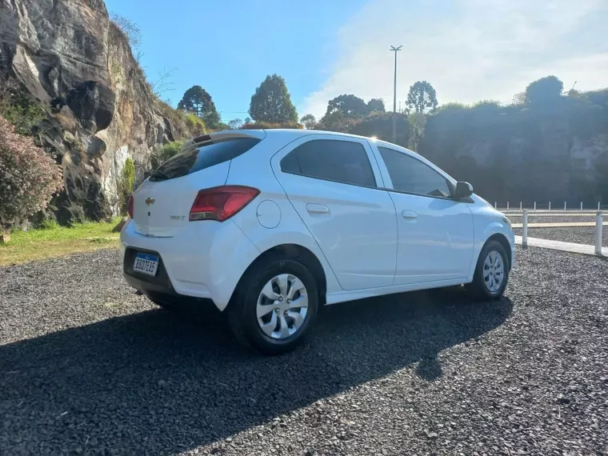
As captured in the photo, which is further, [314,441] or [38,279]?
[38,279]

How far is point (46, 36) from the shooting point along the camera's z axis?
609 inches

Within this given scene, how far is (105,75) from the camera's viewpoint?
1764 cm

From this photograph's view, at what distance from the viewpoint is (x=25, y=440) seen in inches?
92.4

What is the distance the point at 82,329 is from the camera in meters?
4.15

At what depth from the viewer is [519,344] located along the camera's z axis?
3.91m

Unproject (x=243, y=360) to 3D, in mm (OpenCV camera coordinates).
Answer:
(-437, 957, 3432)

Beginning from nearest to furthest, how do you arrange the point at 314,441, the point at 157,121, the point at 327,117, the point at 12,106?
the point at 314,441 < the point at 12,106 < the point at 157,121 < the point at 327,117

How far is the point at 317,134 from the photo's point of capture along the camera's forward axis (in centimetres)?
410

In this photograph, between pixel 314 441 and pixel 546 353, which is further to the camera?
pixel 546 353

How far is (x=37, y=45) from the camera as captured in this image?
15.1 metres

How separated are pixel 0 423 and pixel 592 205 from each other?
171ft

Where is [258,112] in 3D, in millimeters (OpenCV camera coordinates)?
(-5610, -14099, 57906)

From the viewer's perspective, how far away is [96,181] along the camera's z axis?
52.9 ft

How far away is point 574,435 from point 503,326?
1.98 metres

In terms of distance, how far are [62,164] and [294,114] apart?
44.5 meters

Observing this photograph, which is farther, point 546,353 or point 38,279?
point 38,279

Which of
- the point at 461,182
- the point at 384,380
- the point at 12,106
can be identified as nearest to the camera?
the point at 384,380

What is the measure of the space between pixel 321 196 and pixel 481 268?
2380 mm

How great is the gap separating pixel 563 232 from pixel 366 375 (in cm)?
1351

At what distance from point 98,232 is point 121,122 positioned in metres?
8.53

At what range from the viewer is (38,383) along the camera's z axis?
3.00 metres

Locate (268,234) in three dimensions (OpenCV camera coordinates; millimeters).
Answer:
(-255, 49, 3396)
